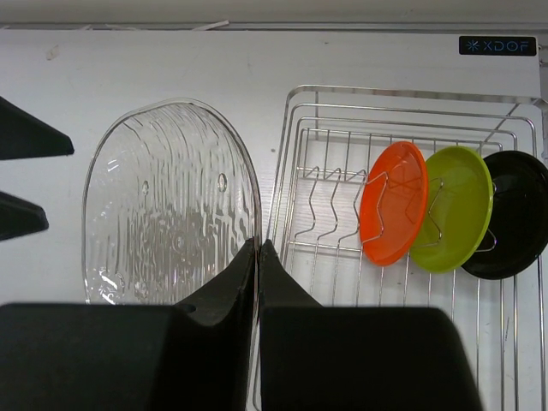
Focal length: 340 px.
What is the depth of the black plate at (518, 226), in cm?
36.4
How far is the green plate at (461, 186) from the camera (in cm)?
37.5
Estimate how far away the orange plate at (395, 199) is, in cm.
39.1
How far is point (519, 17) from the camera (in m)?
0.513
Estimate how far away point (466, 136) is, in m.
0.485
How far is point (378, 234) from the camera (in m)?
0.412
